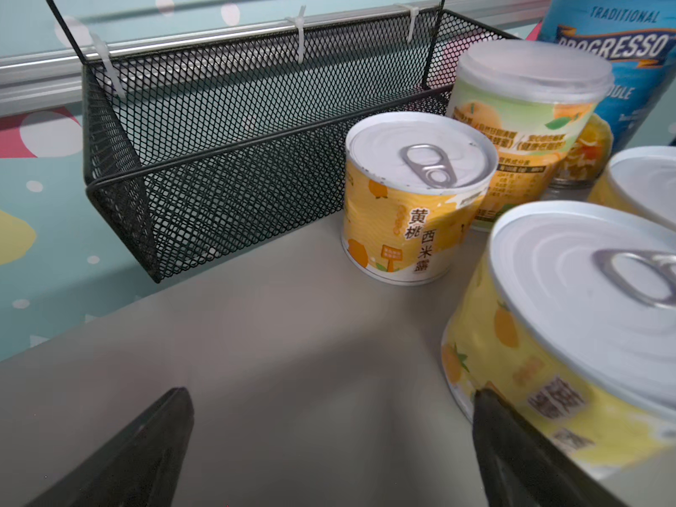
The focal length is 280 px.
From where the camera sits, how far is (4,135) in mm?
235

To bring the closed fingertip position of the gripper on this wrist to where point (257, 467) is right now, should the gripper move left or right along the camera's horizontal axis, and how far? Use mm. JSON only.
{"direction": "left", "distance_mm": 26}

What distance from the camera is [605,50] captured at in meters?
0.168

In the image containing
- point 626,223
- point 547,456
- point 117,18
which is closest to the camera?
point 547,456

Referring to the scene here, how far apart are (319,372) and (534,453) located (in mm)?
82

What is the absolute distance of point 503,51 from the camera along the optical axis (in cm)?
16.2

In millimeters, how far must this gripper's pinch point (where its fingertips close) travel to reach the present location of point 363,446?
31

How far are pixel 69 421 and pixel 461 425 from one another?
0.161 m

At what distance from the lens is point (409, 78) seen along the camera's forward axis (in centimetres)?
37.0

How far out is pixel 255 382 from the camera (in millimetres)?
127

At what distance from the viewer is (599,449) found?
8.5 cm

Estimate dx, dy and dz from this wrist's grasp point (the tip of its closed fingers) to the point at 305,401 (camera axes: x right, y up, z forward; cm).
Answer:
(-1.0, -1.1, 2.7)

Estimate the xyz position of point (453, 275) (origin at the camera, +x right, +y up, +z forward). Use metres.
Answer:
(0.067, -0.012, 0.169)

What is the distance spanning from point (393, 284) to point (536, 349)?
8.8 cm

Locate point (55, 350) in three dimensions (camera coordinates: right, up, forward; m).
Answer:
(-0.138, -0.044, 0.135)

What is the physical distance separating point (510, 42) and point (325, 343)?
198 millimetres

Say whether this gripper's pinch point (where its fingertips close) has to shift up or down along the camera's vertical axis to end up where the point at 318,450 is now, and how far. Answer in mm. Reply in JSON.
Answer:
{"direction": "down", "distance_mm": 23}

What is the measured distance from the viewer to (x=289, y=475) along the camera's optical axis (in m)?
0.106

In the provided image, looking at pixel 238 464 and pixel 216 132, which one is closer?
pixel 238 464

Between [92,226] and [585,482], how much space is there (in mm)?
422

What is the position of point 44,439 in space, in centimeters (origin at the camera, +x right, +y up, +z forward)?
(-11.7, -6.9, 11.1)

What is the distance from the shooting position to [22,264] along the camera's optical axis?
0.980 ft

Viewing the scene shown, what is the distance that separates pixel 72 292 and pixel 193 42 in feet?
1.042

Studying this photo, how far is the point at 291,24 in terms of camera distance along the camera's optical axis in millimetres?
266

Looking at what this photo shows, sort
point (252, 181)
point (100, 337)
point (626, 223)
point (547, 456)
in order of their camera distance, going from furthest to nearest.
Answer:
point (252, 181), point (100, 337), point (626, 223), point (547, 456)

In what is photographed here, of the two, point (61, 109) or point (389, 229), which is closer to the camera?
point (389, 229)

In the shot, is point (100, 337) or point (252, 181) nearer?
point (100, 337)
